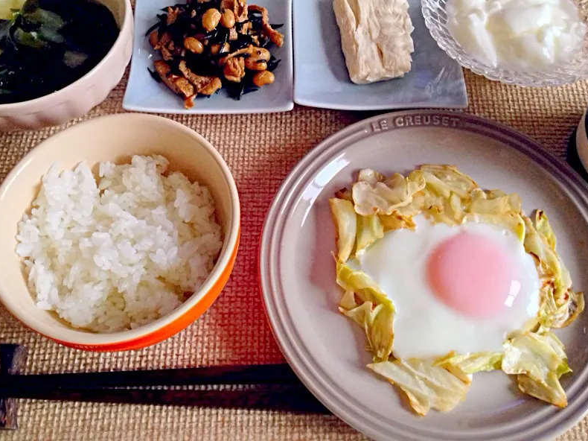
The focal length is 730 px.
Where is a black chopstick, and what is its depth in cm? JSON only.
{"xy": [184, 397], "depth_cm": 34.5}
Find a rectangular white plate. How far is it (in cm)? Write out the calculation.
Position in the image: (333, 71)
Endpoints: (295, 33), (466, 94)
Size in the image = √((466 - 295)² + (94 - 33)²) = 182 px
Actual size ≈ 10.8 cm
Distance = focal length · actual size / size in the image = 730 · 10.8 / 182 = 43.3 cm
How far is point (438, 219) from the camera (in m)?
0.38
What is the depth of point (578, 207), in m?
0.38
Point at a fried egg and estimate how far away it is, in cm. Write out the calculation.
Position in the image: (454, 287)
Endpoints: (351, 261), (537, 294)
Size in the image = √((537 - 351)² + (294 - 261)²) = 189 px
Actual size ≈ 9.3 cm
Distance = focal length · actual size / size in the image = 730 · 9.3 / 189 = 35.9 cm
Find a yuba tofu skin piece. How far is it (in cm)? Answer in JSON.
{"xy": [375, 32], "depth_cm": 44.1}
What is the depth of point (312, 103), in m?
0.42
